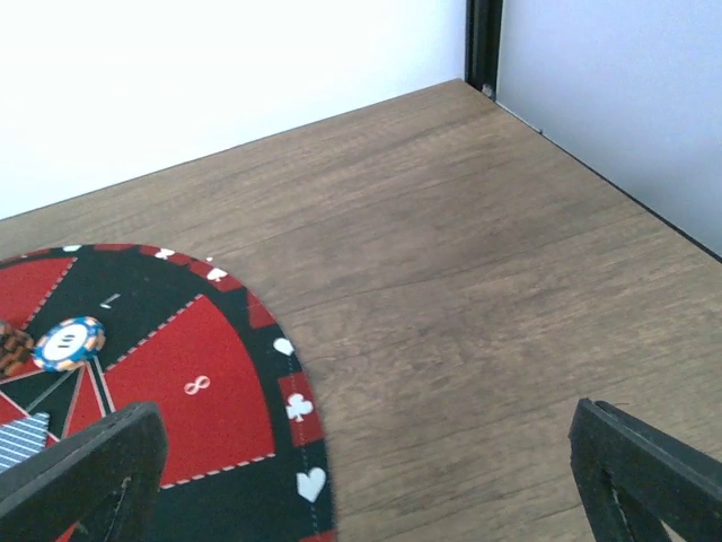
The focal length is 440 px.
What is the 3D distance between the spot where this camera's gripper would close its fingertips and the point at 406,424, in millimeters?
135

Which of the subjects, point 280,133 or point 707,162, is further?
point 280,133

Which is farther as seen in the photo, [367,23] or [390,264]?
[367,23]

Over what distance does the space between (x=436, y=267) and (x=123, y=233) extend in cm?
27.2

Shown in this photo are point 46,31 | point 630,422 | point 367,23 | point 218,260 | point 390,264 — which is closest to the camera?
point 630,422

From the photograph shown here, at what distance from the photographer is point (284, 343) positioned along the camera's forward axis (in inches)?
10.47

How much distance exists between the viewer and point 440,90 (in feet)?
1.564

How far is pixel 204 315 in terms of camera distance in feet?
0.959

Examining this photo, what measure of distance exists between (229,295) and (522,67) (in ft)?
1.248

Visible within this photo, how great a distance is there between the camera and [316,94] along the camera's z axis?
483mm

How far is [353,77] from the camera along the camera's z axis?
485 millimetres

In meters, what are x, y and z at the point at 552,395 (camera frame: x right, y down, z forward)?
(0.097, 0.063, 0.220)

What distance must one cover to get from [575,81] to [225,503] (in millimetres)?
422

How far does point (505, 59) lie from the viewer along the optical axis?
1.581ft

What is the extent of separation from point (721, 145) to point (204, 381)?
14.28 inches

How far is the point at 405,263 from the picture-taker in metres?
0.301

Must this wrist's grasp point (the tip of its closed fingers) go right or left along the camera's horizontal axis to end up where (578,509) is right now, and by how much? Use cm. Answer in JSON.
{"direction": "right", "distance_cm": 9.1}

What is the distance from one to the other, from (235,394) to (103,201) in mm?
288

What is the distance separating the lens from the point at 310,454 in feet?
0.707

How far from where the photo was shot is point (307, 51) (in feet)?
1.471

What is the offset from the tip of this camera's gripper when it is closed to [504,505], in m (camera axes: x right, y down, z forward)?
(0.061, 0.067, 0.093)

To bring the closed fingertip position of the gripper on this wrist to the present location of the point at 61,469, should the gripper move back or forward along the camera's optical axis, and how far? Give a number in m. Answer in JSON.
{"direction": "back", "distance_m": 0.030}

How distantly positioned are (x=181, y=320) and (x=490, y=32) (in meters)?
0.432

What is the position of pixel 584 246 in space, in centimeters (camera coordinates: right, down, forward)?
(14.8, -1.6, 28.7)

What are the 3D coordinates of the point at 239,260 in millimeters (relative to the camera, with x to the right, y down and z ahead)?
(-89, -8, 330)

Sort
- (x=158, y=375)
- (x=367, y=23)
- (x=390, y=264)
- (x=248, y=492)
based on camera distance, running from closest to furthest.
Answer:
(x=248, y=492) < (x=158, y=375) < (x=390, y=264) < (x=367, y=23)
